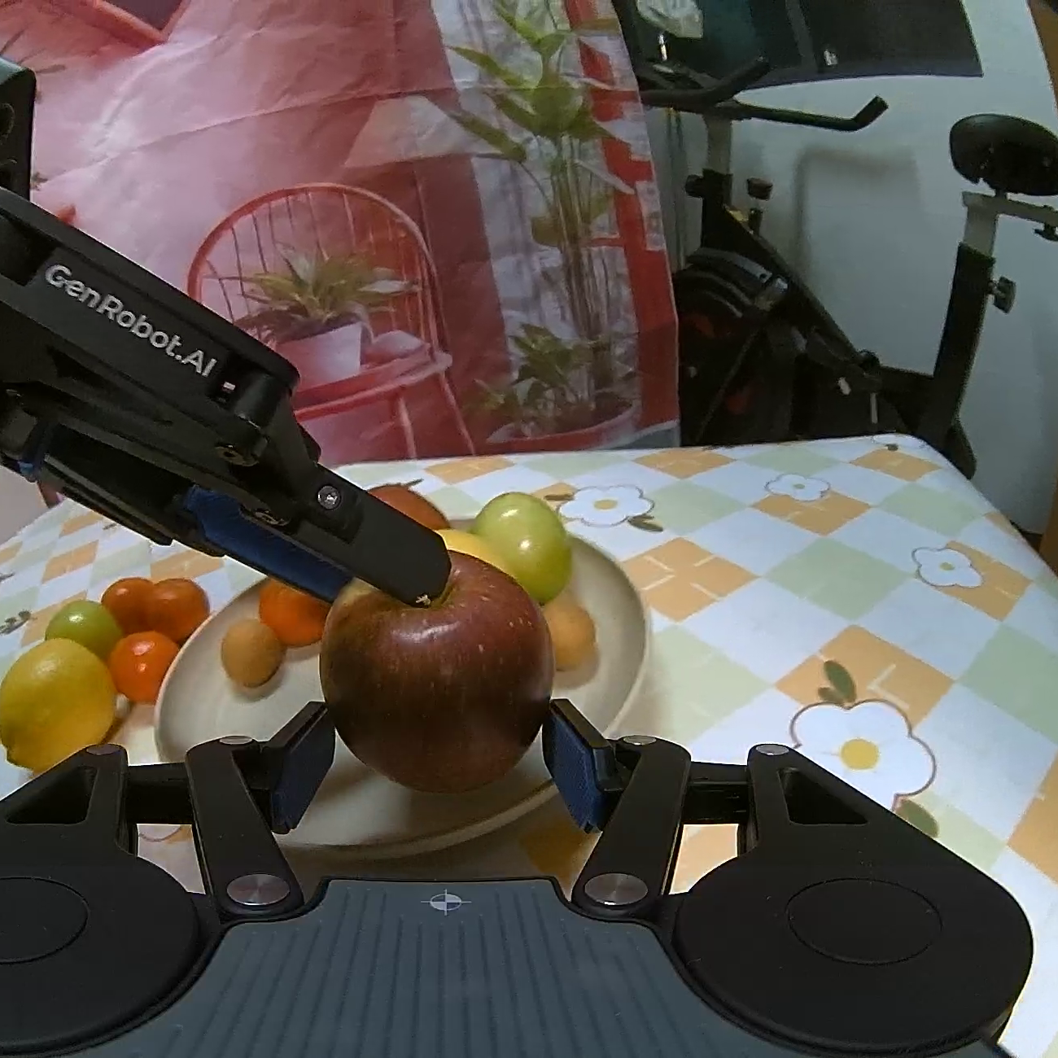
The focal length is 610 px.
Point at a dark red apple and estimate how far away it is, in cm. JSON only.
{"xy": [436, 696], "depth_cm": 12.2}
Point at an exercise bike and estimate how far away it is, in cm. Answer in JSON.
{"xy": [767, 365], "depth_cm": 104.4}
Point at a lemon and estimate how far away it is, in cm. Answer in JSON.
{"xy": [57, 696], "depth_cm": 22.0}
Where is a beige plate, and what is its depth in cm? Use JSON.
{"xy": [360, 813], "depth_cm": 19.0}
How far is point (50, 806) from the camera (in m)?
0.07
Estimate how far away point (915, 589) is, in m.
0.22
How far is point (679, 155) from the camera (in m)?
1.01
